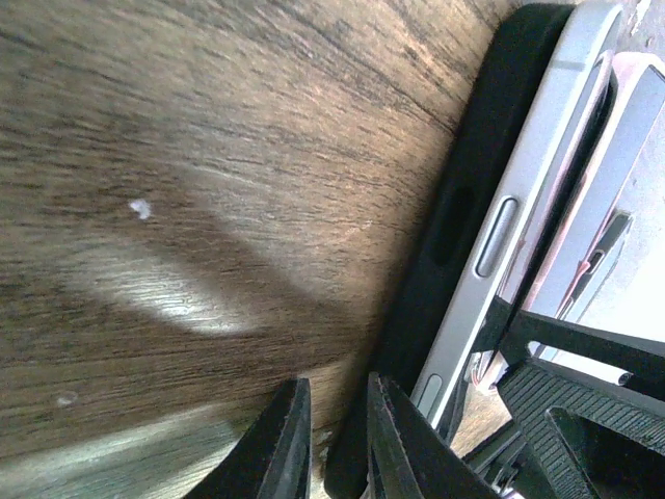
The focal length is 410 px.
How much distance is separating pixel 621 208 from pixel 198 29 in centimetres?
32.3

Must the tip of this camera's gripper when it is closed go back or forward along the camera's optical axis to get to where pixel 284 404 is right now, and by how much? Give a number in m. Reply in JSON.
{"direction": "back", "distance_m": 0.019}

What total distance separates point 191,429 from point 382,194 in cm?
6.0

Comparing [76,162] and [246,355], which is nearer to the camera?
[76,162]

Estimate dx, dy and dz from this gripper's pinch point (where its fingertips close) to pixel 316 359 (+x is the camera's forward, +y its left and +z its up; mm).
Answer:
(2, 5, 9)

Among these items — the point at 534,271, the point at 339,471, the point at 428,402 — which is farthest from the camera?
the point at 534,271

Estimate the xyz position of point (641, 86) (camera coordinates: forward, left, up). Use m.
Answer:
(0.141, -0.107, 0.058)

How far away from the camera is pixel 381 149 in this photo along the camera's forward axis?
8.0 centimetres

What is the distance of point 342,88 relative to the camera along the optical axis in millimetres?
66

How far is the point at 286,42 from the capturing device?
0.183 ft

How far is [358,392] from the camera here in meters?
0.116

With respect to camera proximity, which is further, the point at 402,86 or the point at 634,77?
the point at 634,77

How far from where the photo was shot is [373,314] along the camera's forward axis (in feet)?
0.349

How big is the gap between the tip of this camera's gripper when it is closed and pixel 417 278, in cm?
3.5

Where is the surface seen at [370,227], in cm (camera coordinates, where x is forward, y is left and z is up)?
(8.8, -0.7, 0.6)

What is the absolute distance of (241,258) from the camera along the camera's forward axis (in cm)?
6.7

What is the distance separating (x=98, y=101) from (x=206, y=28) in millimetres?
15

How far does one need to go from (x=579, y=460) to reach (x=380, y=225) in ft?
0.322

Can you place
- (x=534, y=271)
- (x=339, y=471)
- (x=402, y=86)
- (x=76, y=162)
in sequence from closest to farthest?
1. (x=76, y=162)
2. (x=402, y=86)
3. (x=339, y=471)
4. (x=534, y=271)

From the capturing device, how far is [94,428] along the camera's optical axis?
6.2 centimetres

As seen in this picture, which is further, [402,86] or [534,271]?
[534,271]

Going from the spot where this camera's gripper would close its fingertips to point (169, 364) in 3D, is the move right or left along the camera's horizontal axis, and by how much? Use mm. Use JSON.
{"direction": "left", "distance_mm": 28}

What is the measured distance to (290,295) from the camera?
8.0 centimetres

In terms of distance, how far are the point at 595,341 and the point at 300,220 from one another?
0.142 metres

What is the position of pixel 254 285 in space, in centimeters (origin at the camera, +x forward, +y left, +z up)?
(7.2, 1.5, -0.6)

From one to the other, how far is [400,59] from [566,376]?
0.100 meters

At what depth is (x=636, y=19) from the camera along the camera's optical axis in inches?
5.67
